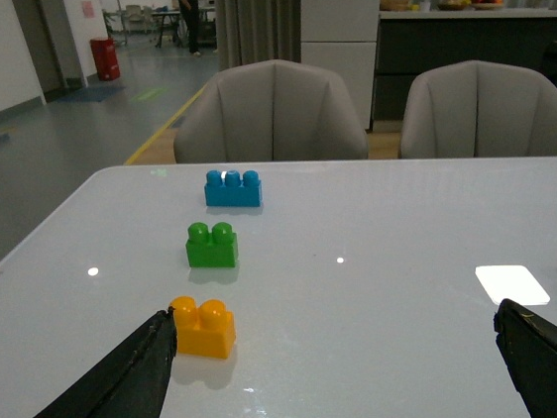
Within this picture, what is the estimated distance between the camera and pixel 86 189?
797mm

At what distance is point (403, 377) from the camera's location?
15.08 inches

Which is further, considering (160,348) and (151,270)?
(151,270)

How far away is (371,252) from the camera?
1.879 feet

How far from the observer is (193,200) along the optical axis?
0.73 metres

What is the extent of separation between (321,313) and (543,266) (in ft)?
1.04

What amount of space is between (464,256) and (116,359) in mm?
562

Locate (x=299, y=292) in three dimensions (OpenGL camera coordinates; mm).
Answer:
(27, -106, -500)

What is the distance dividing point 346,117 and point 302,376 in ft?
2.38

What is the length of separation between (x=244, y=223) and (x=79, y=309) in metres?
0.27

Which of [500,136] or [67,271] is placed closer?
[67,271]

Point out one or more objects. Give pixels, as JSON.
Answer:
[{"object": "pinkish sign", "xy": [89, 9]}]

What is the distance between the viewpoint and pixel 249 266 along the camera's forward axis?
55.2 centimetres

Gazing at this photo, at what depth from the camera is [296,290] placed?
1.653ft

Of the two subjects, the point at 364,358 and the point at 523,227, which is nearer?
the point at 364,358

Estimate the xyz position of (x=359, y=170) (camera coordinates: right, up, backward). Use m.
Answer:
(0.171, 0.080, -0.836)

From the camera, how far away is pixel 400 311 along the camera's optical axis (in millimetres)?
463

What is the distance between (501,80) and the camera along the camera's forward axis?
39.86 inches
